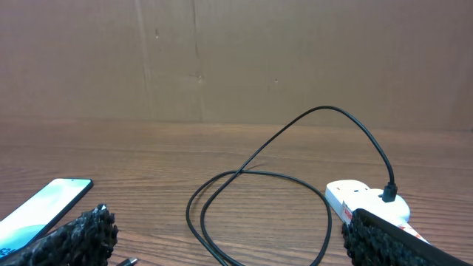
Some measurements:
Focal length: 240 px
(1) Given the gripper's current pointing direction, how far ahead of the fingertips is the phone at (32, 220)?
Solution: 0.177 m along the approach axis.
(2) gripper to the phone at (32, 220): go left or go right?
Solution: The phone at (32, 220)? left.
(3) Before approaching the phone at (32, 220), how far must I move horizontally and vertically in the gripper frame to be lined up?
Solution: It's 0.284 m left and 0.180 m down in the gripper's frame.
